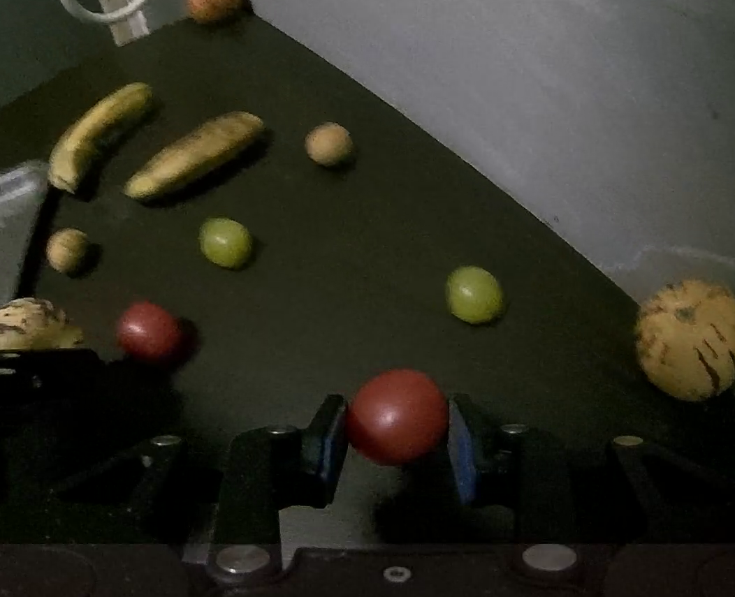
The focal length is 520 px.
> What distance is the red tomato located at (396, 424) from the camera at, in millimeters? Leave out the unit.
138
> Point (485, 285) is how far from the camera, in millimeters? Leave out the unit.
234
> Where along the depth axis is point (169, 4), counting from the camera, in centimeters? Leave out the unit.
74.9
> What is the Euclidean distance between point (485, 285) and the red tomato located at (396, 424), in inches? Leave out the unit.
4.5
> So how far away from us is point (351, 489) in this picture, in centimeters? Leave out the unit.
20.5
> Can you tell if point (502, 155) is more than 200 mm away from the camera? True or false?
True.
